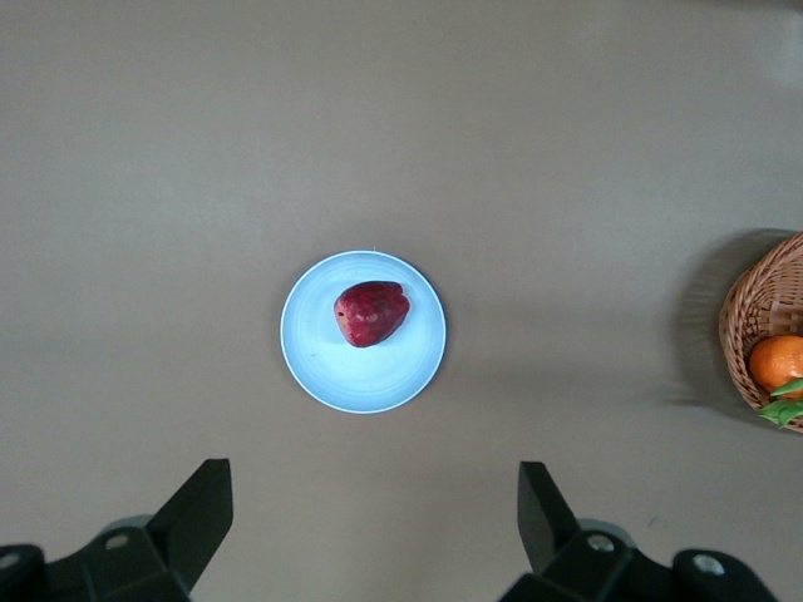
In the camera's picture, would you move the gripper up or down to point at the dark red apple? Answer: up
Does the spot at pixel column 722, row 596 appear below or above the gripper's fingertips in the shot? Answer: below
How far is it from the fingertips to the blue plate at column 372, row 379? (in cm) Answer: 44.5
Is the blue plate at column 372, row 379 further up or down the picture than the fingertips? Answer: up
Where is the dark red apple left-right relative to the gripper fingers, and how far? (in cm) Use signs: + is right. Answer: -2.6
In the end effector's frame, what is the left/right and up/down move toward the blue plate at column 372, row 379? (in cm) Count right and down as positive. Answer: -3.2, 6.7
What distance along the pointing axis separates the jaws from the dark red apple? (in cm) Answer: 36.1
